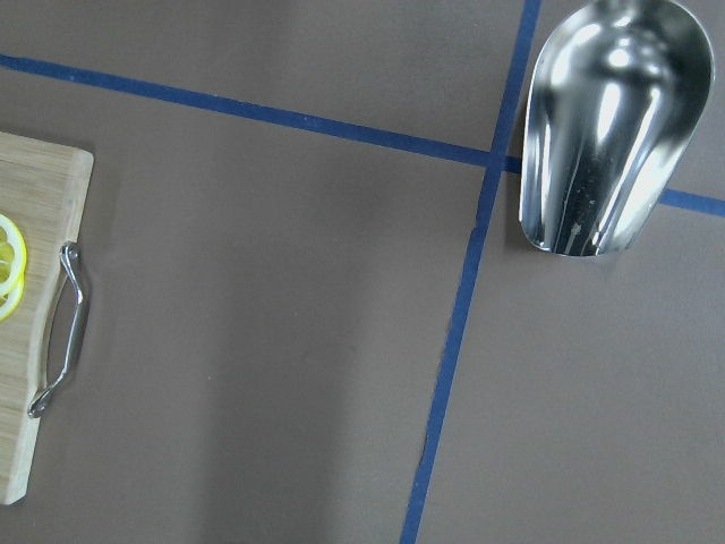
(1) Quick one: depth of the metal scoop at pixel (611, 113)?
Solution: 11.9 in
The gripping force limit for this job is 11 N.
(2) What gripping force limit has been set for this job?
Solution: 11 N
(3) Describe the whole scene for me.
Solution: The camera looks down on a plain grey-brown surface marked with crossing blue lines. A shiny metal scoop-like object lies at the upper right, and at the left edge is part of a light wooden board with a curved metal handle and something yellow and white on it. Most of the surface between them is empty.
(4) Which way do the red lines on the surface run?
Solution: The lines on the surface are blue, not red, and they cross each other near the upper right.
(5) Estimate how far the metal scoop at pixel (611, 113) lies from the point at (399, 283) in the physical scene.
Solution: 6.3 in
(6) Work out how far the point at (563, 421) is from the camera's viewpoint.
Solution: 13.1 in
(7) Compute the depth of the point at (409, 334) in camera coordinates.
Solution: 13.3 in
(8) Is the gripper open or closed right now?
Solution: Can't tell, no gripper is visible
